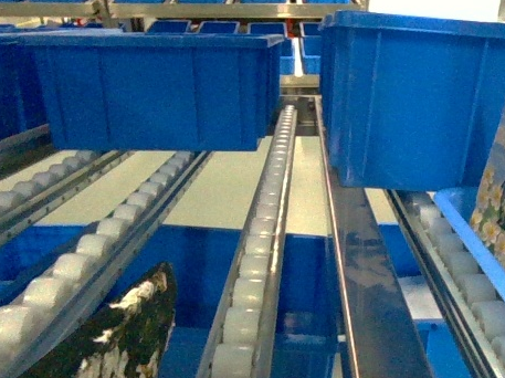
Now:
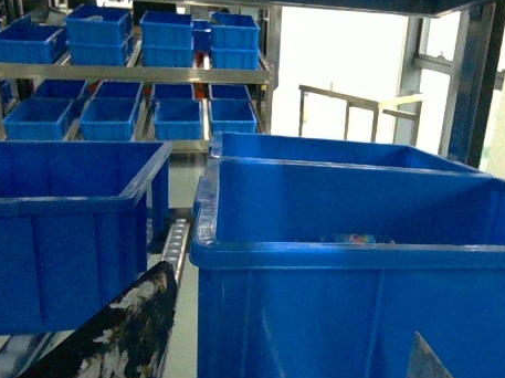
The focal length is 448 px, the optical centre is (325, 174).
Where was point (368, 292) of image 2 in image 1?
[473, 60]
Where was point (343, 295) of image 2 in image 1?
[452, 61]
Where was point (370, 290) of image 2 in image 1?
[475, 58]
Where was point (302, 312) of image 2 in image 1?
[419, 73]
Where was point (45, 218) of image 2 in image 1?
[202, 54]
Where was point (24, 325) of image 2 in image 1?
[185, 145]
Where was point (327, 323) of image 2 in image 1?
[438, 86]
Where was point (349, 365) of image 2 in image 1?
[455, 127]
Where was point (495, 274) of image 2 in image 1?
out of view
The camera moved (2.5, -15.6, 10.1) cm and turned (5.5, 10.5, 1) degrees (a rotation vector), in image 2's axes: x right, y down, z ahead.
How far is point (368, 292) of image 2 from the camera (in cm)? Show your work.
In image 1: (473, 60)
Lens distortion: small
Corrected for the turn = (473, 60) rotated by (-5.5, -10.5, -1) degrees = (383, 107)
Disparity in y = 107 - 292 = -185 px
Pixels from centre = 107 - 174 = -67 px
Depth = (focal length × move down - pixels from centre × move ahead) / disparity = (448 × (-15.6) - (-67) × 10.1) / (-185) = (-6988.8 - (-676.7)) / (-185) = -6312.1 / (-185) = 34.1 cm
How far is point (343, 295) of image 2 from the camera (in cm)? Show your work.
In image 1: (452, 61)
Lens distortion: small
Corrected for the turn = (452, 61) rotated by (-5.5, -10.5, -1) degrees = (364, 107)
Disparity in y = 107 - 295 = -188 px
Pixels from centre = 107 - 174 = -67 px
Depth = (focal length × move down - pixels from centre × move ahead) / disparity = (448 × (-15.6) - (-67) × 10.1) / (-188) = (-6988.8 - (-676.7)) / (-188) = -6312.1 / (-188) = 33.6 cm
